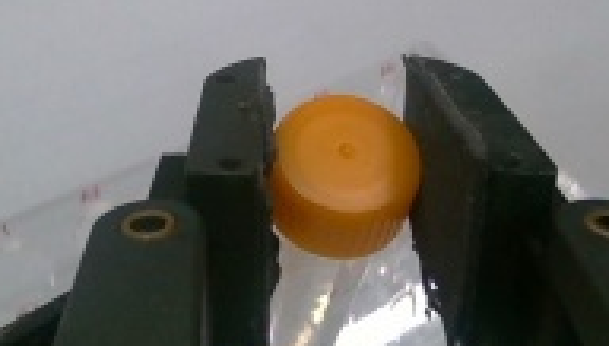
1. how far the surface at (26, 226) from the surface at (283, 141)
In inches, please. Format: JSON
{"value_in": 7.2}
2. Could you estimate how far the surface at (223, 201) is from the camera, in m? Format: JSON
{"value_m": 0.078}
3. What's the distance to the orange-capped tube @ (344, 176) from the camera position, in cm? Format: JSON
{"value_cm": 9.1}
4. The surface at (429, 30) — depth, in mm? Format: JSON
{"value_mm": 332}
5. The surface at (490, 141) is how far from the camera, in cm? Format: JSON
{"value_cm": 8.3}
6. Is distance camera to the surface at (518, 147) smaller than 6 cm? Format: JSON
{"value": false}
